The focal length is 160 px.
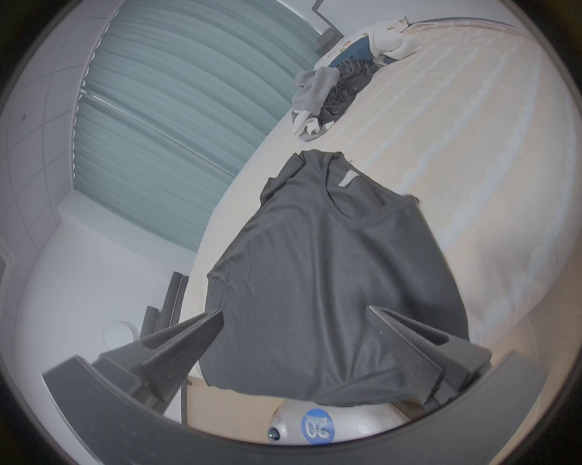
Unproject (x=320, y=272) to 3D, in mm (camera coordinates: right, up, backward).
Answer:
(36, -48, -187)

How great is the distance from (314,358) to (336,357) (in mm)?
28

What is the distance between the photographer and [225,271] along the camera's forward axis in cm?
45.0

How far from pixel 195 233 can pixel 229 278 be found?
7.548 feet

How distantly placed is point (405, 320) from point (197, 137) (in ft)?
6.37

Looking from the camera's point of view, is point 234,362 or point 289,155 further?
point 289,155

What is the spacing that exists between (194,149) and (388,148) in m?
1.88

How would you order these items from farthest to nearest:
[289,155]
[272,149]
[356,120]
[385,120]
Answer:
[272,149] → [289,155] → [356,120] → [385,120]

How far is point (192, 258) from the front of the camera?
2.46 meters

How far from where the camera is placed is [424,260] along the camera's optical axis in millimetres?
104

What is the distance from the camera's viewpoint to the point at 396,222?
13.7 centimetres

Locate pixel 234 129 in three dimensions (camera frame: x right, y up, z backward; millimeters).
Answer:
(-564, 1039, -1361)

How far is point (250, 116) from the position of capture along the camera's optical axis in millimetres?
1301

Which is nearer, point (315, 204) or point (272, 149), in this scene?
point (315, 204)

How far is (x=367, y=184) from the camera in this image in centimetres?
18.6

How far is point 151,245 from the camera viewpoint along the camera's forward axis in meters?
1.95

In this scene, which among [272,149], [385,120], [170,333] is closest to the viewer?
[170,333]

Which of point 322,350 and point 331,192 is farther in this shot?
point 331,192

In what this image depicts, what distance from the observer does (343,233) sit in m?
0.19

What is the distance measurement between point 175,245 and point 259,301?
278.8cm

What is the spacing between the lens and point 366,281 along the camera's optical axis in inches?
5.53

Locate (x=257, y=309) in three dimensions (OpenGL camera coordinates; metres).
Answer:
(-0.057, -0.136, -0.256)

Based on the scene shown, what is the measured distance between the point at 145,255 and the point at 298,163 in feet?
8.79
